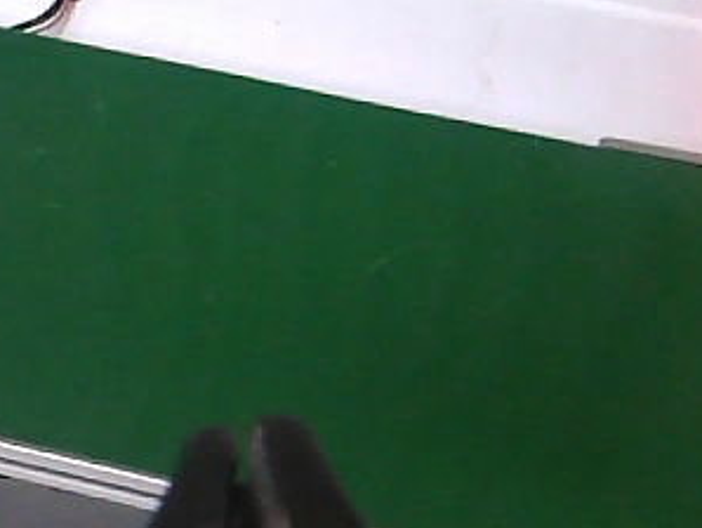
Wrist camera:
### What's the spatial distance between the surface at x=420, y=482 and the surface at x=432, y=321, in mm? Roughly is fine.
49 mm.

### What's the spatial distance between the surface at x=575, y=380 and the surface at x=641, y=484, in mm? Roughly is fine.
32 mm.

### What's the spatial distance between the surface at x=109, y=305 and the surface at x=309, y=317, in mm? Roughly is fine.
57 mm.

